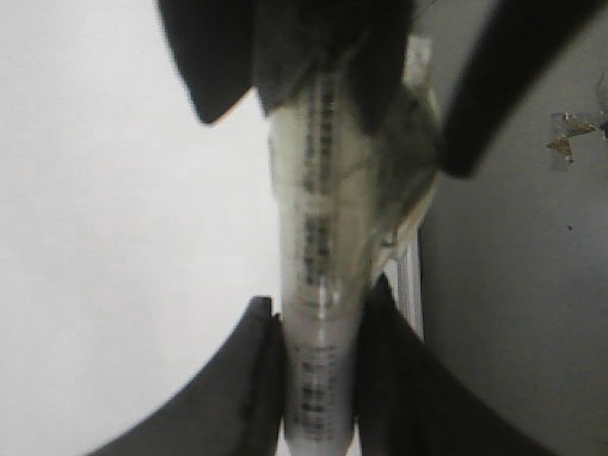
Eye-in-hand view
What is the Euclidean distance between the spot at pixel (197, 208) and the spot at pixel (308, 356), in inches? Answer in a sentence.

The actual distance between the spot at pixel (197, 208) and the spot at pixel (308, 356) is close to 8.2 inches.

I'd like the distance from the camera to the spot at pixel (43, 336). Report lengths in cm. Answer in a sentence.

The z-distance from the camera to the spot at pixel (43, 336) is 26.9 centimetres.

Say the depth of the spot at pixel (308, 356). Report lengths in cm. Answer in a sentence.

From the lens, the spot at pixel (308, 356) is about 10.4 centimetres away.

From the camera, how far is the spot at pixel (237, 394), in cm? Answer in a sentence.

Measured from the camera, the spot at pixel (237, 394) is 8.4 centimetres away.

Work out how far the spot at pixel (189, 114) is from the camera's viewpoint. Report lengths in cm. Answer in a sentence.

The distance from the camera to the spot at pixel (189, 114) is 30.1 centimetres.

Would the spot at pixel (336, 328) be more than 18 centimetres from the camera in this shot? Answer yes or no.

no

